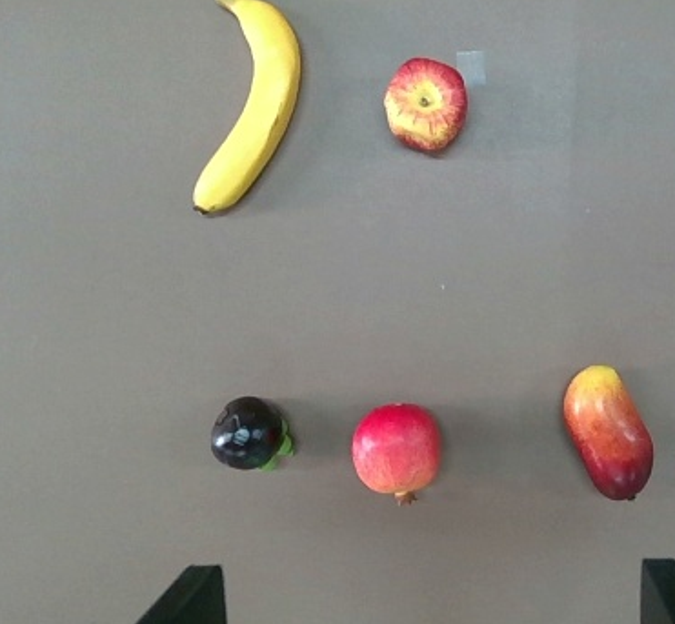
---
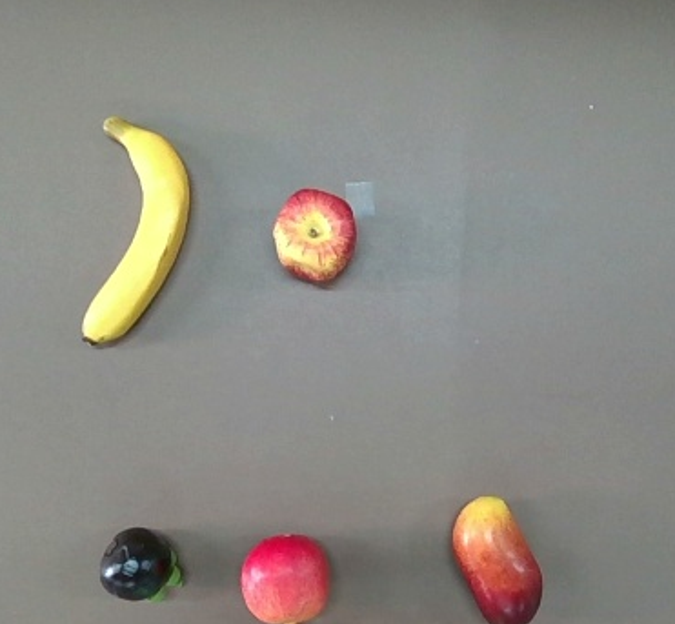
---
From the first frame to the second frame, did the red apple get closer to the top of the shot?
no
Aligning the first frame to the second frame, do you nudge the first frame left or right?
left
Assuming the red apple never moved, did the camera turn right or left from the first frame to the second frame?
right
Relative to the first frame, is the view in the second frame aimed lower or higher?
higher
